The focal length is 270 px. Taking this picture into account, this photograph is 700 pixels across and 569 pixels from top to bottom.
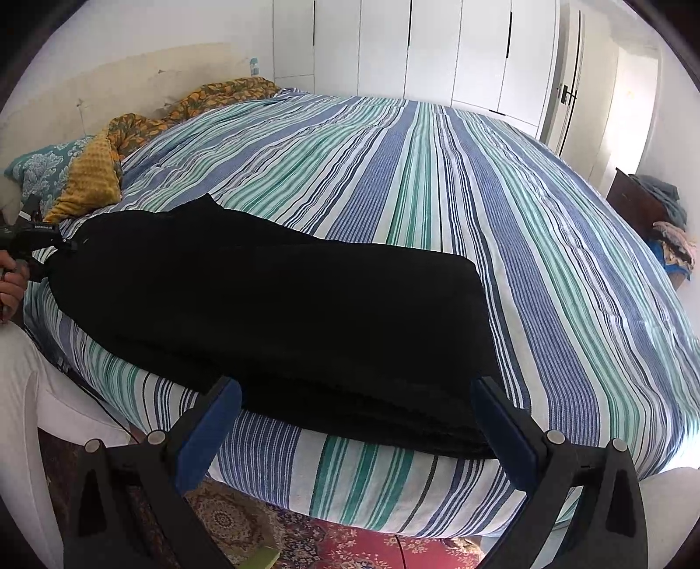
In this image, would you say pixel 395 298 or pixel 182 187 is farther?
pixel 182 187

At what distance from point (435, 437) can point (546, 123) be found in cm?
270.9

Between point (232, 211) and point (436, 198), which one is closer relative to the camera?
point (232, 211)

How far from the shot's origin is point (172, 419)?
14.6 centimetres

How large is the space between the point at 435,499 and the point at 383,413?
0.224ft

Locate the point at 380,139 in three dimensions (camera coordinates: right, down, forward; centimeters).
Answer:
(6.3, -39.1, 56.7)

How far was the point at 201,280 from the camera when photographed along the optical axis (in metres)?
0.21

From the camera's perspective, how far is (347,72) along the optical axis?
1670 millimetres

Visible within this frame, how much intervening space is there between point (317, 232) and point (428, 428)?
0.24m

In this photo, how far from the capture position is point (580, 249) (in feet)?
1.03

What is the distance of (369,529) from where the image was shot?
0.14 meters

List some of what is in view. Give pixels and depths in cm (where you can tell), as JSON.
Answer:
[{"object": "striped bed", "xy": [437, 184], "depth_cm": 41.1}, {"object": "patterned pillow", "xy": [39, 166]}, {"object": "red patterned rug", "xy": [350, 546]}]

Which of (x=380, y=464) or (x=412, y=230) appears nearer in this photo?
(x=380, y=464)

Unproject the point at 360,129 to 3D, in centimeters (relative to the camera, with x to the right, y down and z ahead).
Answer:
(1.6, -48.5, 65.0)

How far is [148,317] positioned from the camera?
179mm

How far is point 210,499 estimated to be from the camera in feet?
1.44

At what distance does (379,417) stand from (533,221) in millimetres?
403

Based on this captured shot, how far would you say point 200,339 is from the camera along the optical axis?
167mm
